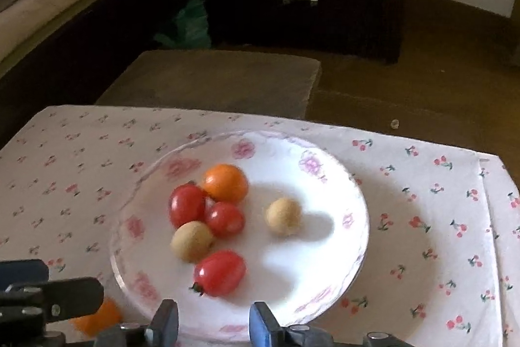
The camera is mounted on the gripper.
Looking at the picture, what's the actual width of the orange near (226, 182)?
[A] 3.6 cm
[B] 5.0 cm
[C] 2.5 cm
A
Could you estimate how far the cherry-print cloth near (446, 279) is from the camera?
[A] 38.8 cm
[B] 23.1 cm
B
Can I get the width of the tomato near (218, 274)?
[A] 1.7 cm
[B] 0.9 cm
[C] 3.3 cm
C
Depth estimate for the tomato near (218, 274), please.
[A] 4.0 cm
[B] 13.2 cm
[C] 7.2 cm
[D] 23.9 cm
D
